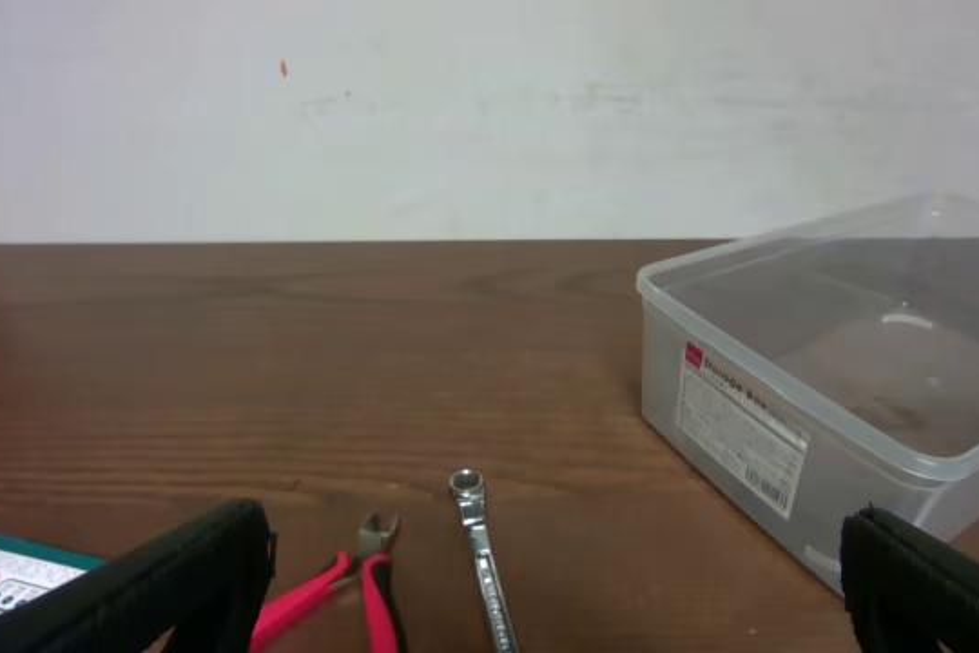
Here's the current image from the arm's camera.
60cm forward along the gripper axis — would that still leave it short of the container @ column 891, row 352?
1) No
2) Yes
Answer:
1
The gripper needs to line up with the container; what side-to-side move does that take?
1) right 25.4cm
2) left 25.4cm
Answer:
1
